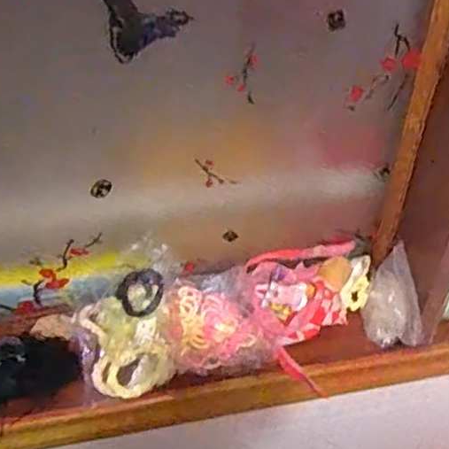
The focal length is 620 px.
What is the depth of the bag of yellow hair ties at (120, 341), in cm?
62.4
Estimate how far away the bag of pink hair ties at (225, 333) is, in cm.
65.5
